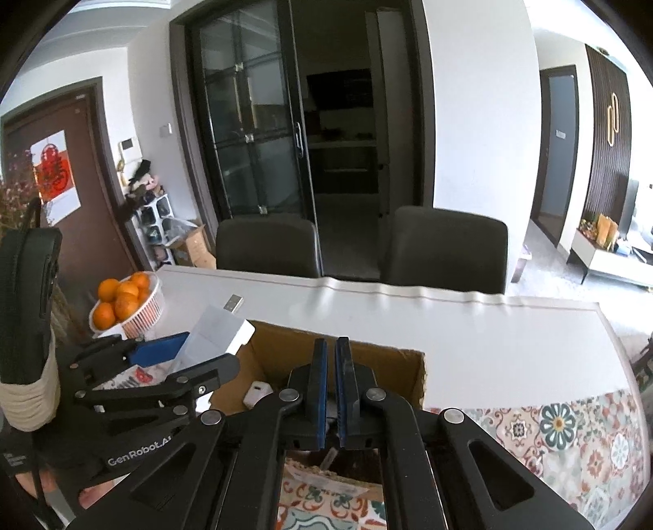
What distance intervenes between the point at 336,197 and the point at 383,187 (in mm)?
1869

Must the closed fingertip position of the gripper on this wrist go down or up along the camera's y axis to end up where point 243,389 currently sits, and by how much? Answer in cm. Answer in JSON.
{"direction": "down", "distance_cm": 11.8}

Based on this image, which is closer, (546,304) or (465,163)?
(546,304)

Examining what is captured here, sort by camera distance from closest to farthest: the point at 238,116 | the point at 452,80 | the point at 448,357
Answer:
the point at 448,357 → the point at 452,80 → the point at 238,116

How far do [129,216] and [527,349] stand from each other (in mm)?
2360

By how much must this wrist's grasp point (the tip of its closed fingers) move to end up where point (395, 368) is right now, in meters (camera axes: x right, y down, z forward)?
(0.073, 0.064, 0.140)

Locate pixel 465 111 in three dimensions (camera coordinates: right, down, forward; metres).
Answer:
(0.646, -0.813, 0.871)

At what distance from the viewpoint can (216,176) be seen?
154.4cm

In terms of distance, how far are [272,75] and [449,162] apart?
110.0 cm

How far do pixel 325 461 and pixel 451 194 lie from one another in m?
1.294

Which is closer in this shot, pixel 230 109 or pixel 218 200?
pixel 230 109

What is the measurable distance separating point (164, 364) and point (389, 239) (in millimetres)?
672

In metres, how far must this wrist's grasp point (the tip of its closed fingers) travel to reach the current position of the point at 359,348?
0.148

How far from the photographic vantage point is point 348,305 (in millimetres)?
542

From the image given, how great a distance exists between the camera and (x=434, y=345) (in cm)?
42.9

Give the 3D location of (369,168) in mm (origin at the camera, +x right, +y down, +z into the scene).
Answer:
(496, -1414, 2923)

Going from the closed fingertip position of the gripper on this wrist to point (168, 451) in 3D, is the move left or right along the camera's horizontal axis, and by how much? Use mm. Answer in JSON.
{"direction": "left", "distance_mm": 47}

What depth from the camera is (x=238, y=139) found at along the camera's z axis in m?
1.366

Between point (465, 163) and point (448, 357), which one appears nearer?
point (448, 357)

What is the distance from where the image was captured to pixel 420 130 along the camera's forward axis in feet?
3.589

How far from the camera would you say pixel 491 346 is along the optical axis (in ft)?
1.312

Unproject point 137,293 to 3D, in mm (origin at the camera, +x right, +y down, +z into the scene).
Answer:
(-504, 34, 518)

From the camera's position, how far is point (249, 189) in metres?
1.583

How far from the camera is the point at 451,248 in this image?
65.9 cm

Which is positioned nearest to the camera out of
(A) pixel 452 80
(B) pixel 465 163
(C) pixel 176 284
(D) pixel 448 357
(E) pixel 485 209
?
(D) pixel 448 357

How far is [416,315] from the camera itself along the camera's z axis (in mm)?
497

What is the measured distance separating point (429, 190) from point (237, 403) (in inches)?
49.43
